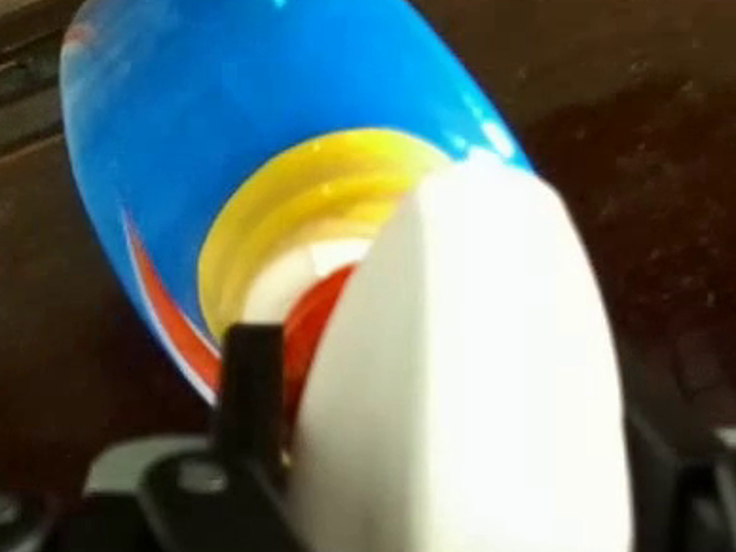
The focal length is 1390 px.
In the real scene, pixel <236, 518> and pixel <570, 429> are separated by 0.04 metres, point to point.
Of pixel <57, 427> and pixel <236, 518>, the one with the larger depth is pixel <57, 427>.
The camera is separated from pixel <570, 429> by 0.14 metres.
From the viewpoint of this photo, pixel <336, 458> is 0.15 metres away.
